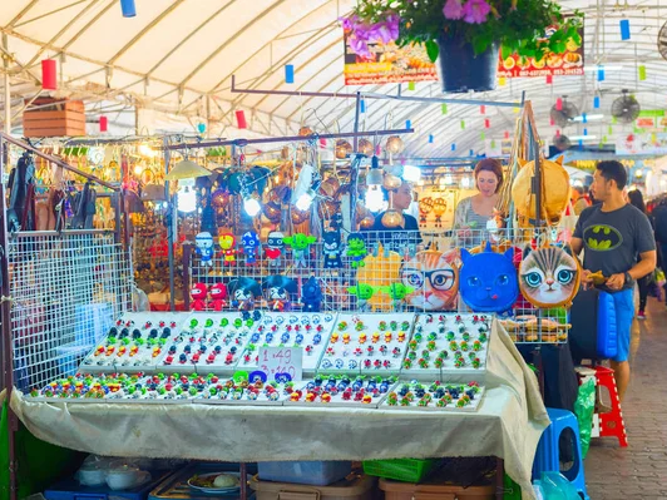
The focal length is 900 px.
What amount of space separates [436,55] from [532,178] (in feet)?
3.54

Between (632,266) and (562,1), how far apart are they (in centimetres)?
1250

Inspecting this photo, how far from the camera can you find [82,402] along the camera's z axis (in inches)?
143

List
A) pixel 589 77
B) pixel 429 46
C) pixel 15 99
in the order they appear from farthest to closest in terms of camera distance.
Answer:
pixel 589 77 → pixel 15 99 → pixel 429 46

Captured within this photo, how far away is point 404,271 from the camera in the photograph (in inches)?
167

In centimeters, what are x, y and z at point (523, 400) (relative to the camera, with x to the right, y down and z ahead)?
(77, 61, 365)

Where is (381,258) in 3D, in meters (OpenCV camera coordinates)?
(0.24, 0.04, 4.44)

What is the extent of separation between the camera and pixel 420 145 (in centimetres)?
2903

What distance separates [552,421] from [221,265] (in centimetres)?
183

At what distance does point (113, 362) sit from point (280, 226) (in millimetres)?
1402

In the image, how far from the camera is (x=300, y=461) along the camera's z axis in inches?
139

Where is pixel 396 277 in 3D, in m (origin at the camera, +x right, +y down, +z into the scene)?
(0.31, 0.13, 4.38)

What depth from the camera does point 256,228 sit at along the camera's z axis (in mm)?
5898

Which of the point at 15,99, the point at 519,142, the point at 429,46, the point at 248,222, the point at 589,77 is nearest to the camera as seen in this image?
the point at 429,46

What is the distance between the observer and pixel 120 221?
4.86 meters

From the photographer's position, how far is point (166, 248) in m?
7.54

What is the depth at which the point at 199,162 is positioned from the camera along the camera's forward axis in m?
7.27

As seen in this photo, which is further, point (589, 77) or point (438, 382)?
point (589, 77)

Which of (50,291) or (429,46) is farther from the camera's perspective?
(50,291)

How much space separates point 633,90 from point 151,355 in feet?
84.5

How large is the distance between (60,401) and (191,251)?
4.55ft

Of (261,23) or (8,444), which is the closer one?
(8,444)

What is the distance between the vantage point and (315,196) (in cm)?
483
